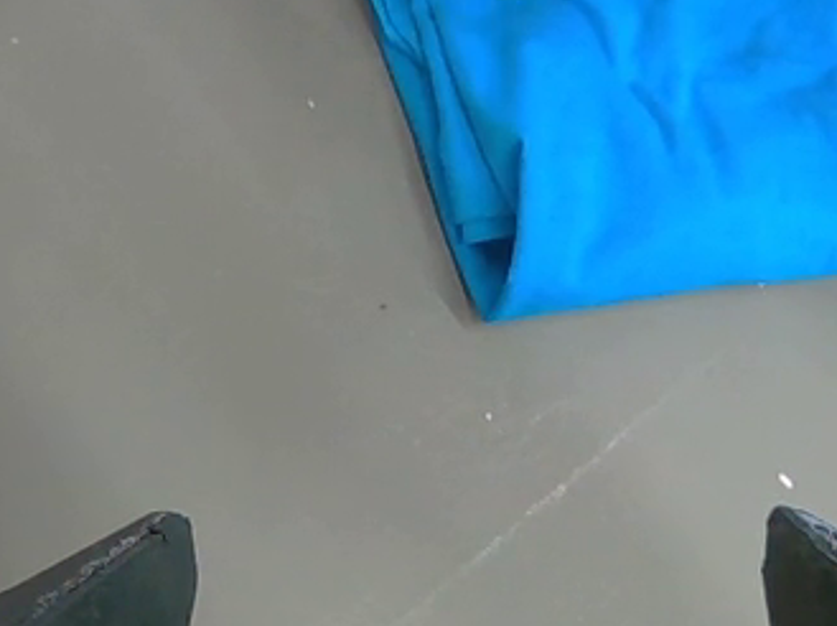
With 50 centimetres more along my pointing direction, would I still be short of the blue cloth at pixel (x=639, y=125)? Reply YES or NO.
NO.

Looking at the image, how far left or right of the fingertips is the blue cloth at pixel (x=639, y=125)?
Right 2.6 inches.

